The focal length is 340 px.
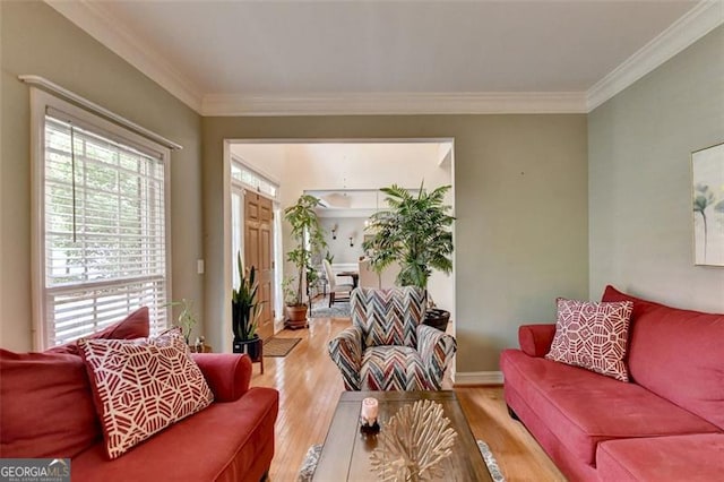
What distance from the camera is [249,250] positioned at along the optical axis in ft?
14.4

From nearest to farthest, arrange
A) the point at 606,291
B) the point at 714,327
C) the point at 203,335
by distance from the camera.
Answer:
the point at 714,327
the point at 606,291
the point at 203,335

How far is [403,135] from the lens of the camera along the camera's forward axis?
10.5 ft

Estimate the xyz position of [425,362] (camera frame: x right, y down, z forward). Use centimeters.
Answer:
(45, 85, 238)

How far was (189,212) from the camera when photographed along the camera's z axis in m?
2.96

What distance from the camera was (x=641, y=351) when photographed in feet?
6.59

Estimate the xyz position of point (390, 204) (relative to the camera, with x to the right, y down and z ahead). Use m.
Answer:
(0.31, -0.39, 3.63)

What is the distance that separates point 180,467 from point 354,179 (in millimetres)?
5304

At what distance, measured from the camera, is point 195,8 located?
195 centimetres

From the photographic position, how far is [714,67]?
1967mm

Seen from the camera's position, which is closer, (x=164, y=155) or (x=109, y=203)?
(x=109, y=203)

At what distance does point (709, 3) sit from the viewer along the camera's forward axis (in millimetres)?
1938

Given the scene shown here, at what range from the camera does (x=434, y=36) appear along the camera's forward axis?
7.29 ft

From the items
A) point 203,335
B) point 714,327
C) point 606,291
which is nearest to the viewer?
point 714,327

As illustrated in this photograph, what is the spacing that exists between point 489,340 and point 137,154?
10.5 ft

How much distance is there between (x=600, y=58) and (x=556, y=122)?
69cm

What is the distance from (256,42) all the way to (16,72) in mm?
1264

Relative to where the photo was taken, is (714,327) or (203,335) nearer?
(714,327)

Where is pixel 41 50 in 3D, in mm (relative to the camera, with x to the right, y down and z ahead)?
(-1540, -915, 1642)

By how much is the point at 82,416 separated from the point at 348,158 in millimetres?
5344

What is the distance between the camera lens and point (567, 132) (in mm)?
3156

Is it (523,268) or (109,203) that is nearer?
(109,203)

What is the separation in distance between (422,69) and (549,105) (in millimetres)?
1348
